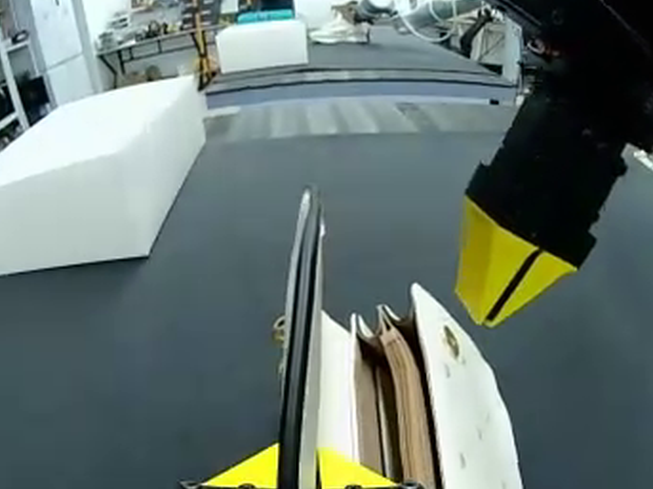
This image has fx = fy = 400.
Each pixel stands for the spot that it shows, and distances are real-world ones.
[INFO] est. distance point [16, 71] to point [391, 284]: 493.5 centimeters
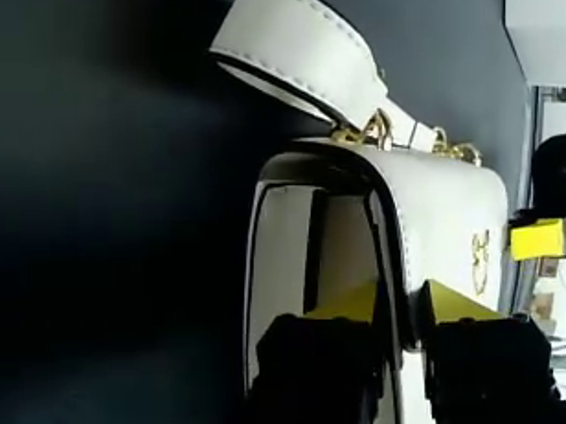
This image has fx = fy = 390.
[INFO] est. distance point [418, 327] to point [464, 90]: 28.3 centimeters
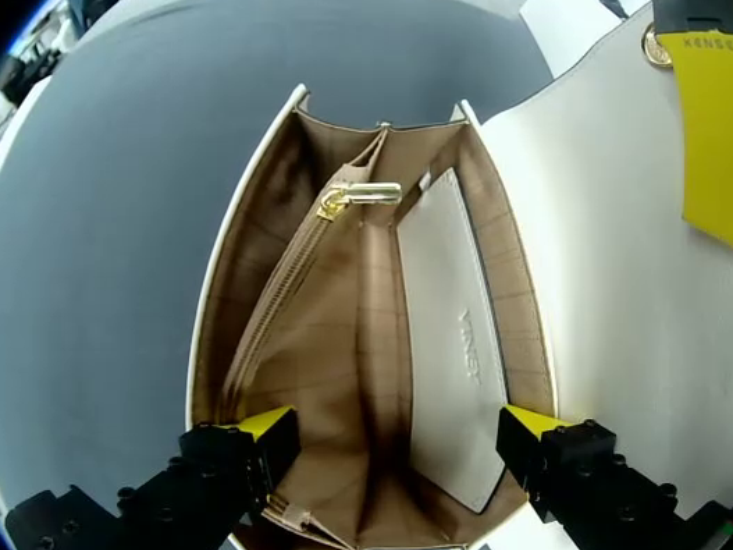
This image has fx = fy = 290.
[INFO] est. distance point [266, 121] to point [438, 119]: 15.3 centimeters
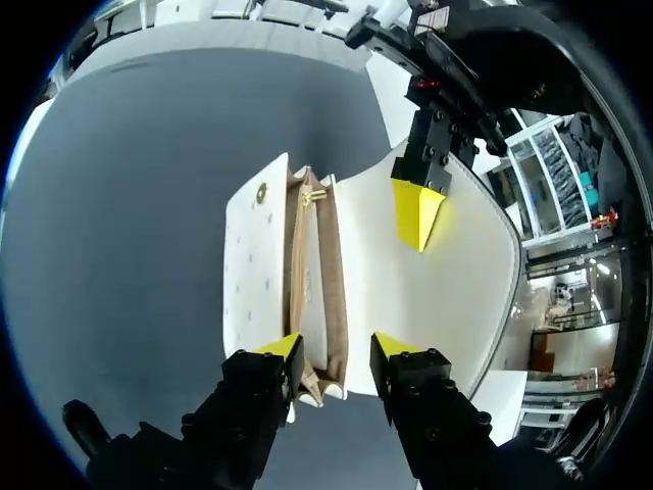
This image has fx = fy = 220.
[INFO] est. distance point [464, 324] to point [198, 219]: 27.7 centimeters
